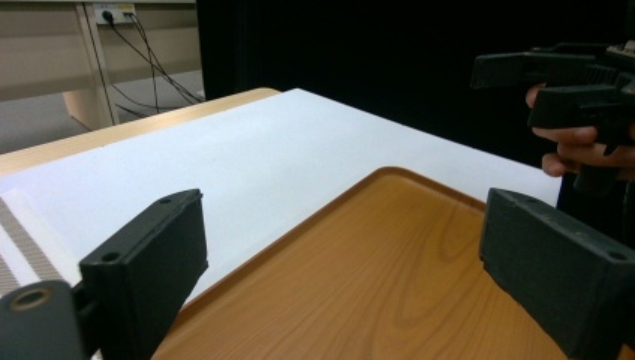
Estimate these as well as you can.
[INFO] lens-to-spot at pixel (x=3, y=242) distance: 11 inches
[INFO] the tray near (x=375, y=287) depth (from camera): 11 inches
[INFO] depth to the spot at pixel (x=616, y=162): 10 inches
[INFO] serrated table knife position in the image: not in view
